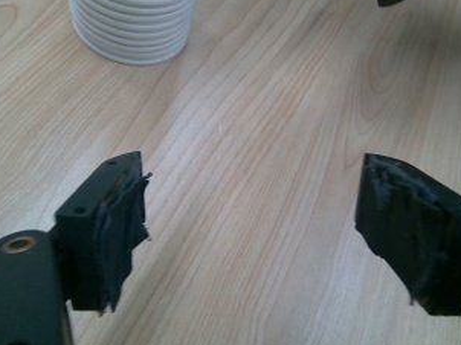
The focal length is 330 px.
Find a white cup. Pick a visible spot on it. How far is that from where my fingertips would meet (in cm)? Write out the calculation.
Where the fingertips would meet: at (247, 175), depth ≈ 11.2 cm
White cup: at (132, 20), depth ≈ 17.1 cm
Ahead = object depth − fingertip depth = 17.1 − 11.2 = 5.9 cm
Right of the fingertips ≈ -5.4 cm
Down from the fingertips ≈ -7.9 cm
Straight-line distance = √(ahead² + right² + down²) = √(5.9² + (-5.4)² + (-7.9)²) = 11.2 cm
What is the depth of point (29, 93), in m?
0.174
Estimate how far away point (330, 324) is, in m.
0.163
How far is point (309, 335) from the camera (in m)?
0.158
